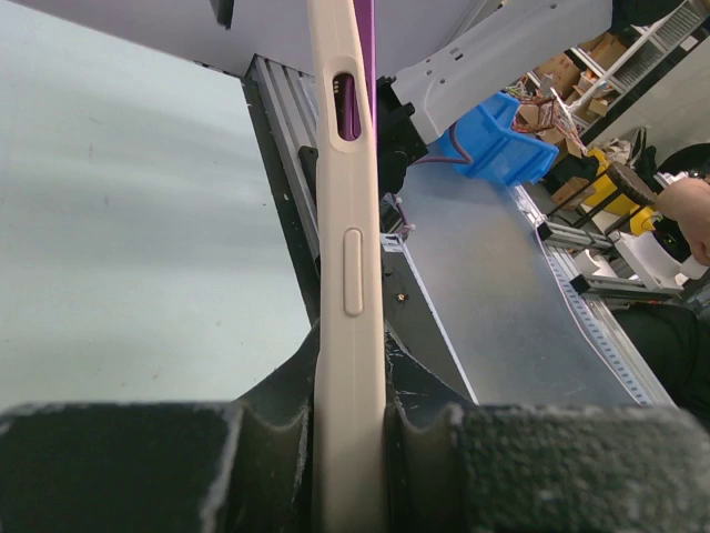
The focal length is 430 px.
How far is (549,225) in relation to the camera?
800 mm

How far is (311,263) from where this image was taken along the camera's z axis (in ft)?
1.470

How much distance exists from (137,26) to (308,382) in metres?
0.645

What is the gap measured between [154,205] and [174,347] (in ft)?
0.463

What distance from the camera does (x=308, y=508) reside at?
6.3 centimetres

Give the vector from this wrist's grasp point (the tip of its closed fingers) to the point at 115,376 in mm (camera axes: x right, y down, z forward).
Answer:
(-156, 52, 130)

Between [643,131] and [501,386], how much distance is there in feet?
13.567

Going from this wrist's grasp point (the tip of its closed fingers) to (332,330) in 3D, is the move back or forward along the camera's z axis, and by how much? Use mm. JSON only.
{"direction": "back", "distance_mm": 75}

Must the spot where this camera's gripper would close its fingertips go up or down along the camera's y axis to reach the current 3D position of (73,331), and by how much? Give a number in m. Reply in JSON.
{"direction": "down", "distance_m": 0.023}

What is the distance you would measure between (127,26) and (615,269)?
3.226 feet

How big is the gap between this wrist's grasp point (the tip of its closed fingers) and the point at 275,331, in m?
0.233

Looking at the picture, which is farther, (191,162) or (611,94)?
(611,94)

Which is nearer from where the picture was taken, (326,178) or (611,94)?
(326,178)

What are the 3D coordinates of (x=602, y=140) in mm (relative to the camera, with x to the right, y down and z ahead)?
(2169, -1150, 3818)

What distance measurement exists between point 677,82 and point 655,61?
1.125 feet

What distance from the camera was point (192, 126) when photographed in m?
0.481

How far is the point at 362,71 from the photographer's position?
9.2 centimetres

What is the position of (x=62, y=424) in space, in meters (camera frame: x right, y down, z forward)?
(-0.024, 0.012, 0.034)

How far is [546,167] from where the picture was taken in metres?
0.862

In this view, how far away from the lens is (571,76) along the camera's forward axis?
139.67 inches

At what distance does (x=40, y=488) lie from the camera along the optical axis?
0.102ft

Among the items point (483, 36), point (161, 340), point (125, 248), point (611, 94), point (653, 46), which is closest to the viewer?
point (161, 340)

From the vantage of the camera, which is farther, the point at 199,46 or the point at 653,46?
the point at 653,46

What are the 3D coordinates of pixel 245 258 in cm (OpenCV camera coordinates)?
(-10.5, -1.1, 40.3)

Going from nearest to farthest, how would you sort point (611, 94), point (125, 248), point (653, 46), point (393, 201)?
point (125, 248) → point (393, 201) → point (653, 46) → point (611, 94)

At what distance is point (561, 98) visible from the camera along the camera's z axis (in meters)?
3.643

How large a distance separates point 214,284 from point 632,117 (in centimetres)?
432.9
